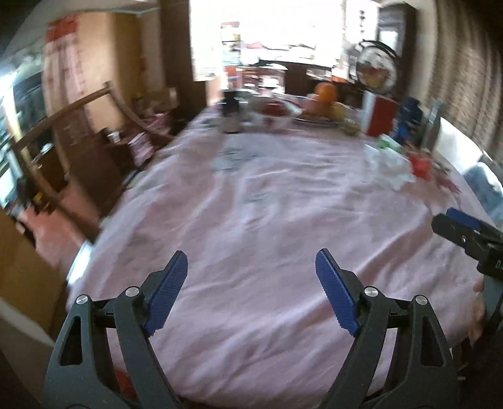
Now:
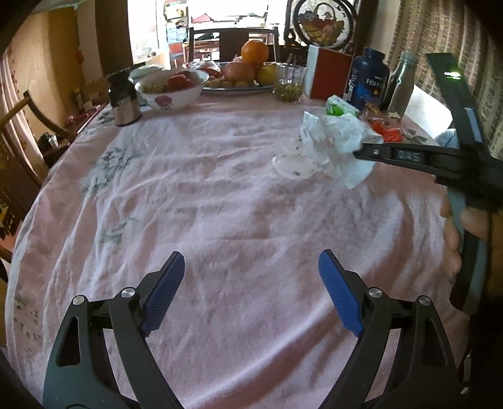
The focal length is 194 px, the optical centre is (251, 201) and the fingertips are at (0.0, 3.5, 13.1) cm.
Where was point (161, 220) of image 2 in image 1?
[290, 195]
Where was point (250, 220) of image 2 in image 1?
[343, 201]
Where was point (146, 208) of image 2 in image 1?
[277, 187]
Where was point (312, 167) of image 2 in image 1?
[371, 179]
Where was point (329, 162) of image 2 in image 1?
[383, 175]
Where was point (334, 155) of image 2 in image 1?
[387, 173]
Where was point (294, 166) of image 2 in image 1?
[361, 178]
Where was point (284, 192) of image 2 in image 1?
[358, 190]
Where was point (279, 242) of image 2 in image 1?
[359, 214]
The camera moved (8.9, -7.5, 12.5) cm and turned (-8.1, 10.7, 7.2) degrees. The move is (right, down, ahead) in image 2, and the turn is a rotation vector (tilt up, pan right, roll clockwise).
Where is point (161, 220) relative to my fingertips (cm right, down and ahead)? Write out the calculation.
In image 1: (290, 195)
Lens distortion: too large to triangulate
Depth ≈ 17.7 cm
Right of the camera ≈ -9.0 cm
Down from the camera ≈ 1.9 cm
From the fingertips = (right, down, depth) − fingertips = (-9.0, 1.9, 17.7) − (0.0, 3.5, 13.1) = (-9.0, -1.6, 4.6) cm
Between the fingers? no
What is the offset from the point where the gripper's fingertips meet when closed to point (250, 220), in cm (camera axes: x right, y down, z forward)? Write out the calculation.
In image 1: (343, 201)
Lens distortion: small
With the camera's turn undone = (343, 201) rotated by (8.1, -10.7, -7.2) degrees = (300, 166)
Disparity in y = 166 − 220 = -54 px
Pixels from centre = 166 − 201 = -35 px
Depth = (focal length × move down − pixels from centre × move ahead) ÷ disparity = (194 × (-7.5) − (-35) × 12.5) ÷ (-54) = (-1455 − (-437.5)) ÷ (-54) = -1017.5 ÷ (-54) = 18.8 cm
Right of the camera = (x − centre x) × depth ÷ focal length = (250 − 251) × 18.8 ÷ 194 = -0.1 cm
Down from the camera = (y − centre y) × depth ÷ focal length = (220 − 201) × 18.8 ÷ 194 = 1.8 cm
From the fingertips = (right, down, depth) − fingertips = (-0.1, 1.8, 18.8) − (0.0, 3.5, 13.1) = (-0.1, -1.7, 5.7) cm
Between the fingers? no
